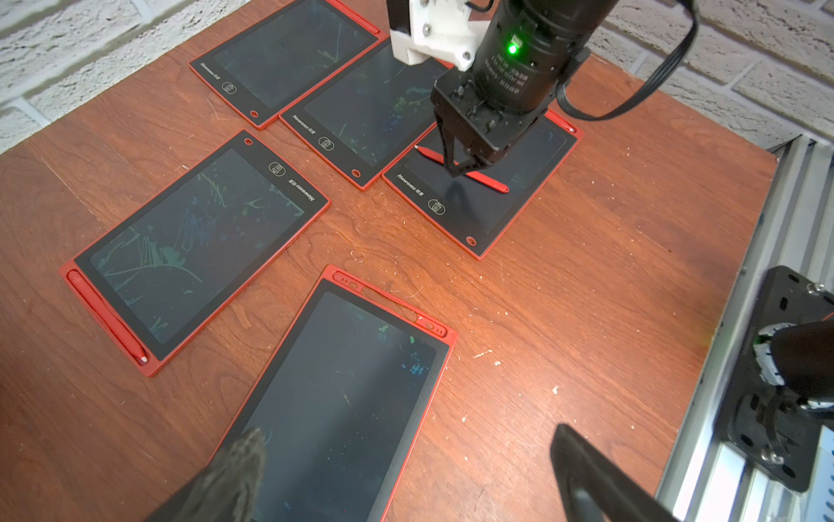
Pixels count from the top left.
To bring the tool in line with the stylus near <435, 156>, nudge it right.
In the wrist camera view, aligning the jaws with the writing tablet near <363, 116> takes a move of 2 inches to the left and 3 inches up.
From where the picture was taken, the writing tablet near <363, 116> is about 14 inches away.
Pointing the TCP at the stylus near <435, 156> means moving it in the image up.
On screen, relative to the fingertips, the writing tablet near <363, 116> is higher.
